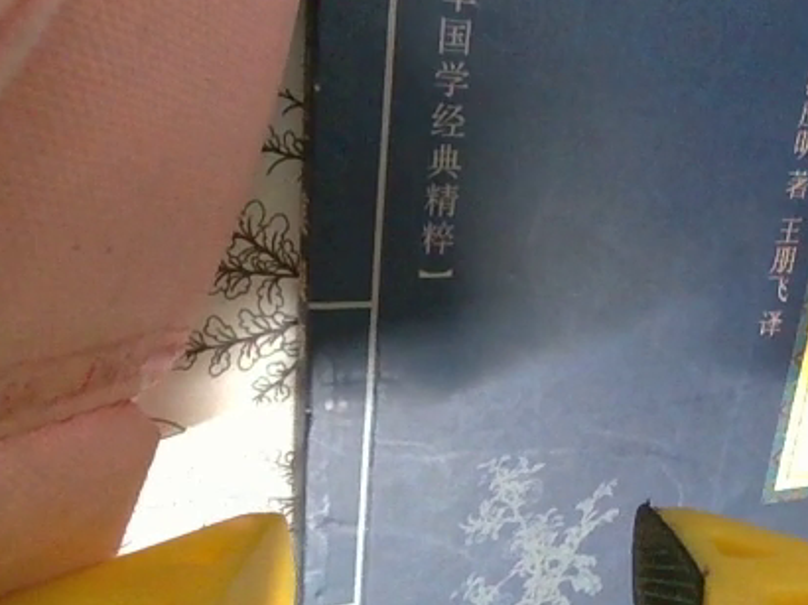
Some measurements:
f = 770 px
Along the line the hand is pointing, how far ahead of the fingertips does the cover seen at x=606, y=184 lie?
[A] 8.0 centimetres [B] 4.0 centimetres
[B] 4.0 centimetres
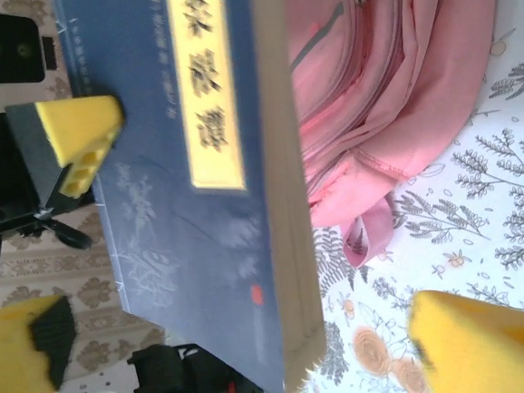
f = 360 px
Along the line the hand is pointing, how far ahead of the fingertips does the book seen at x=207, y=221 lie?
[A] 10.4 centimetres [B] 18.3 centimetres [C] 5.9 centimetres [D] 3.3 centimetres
[C] 5.9 centimetres
